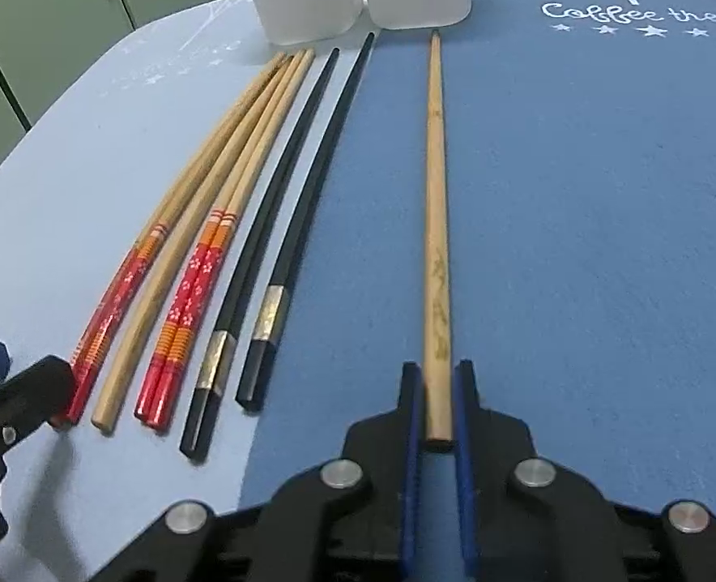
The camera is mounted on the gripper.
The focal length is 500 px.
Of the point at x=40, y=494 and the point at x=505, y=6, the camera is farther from the point at x=505, y=6.
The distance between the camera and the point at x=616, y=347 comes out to 12.2 cm.
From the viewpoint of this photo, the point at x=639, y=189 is 15.5 cm away.
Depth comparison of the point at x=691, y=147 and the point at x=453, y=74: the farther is the point at x=453, y=74.
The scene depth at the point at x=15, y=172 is 31.2 cm.
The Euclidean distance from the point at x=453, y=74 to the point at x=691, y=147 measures 12.2 cm.
